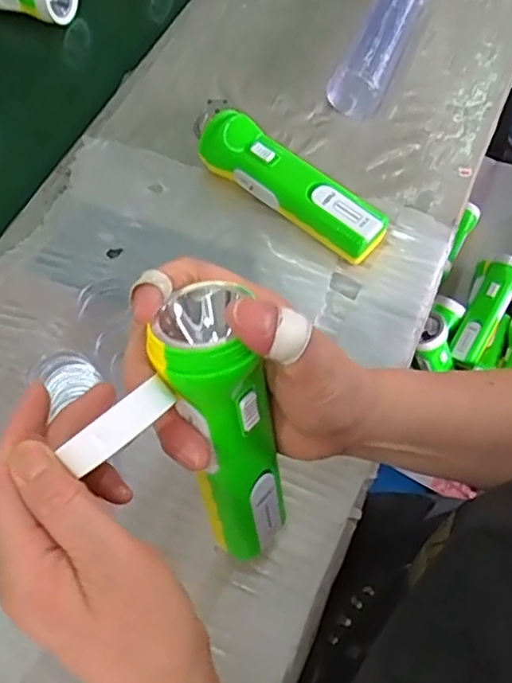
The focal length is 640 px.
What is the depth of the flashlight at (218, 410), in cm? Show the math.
Edges: (191, 283), (243, 561)
Real span ≈ 13.8 cm
Apparent span = √((243 - 191)² + (561 - 283)²) = 283 px
Depth = focal length × real span / apparent span = 640 × 13.8 / 283 = 31.2 cm
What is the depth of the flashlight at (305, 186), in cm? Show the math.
Edges: (197, 121), (375, 249)
Real span ≈ 17.8 cm
Apparent span = √((375 - 197)² + (249 - 121)²) = 219 px
Depth = focal length × real span / apparent span = 640 × 17.8 / 219 = 52.0 cm
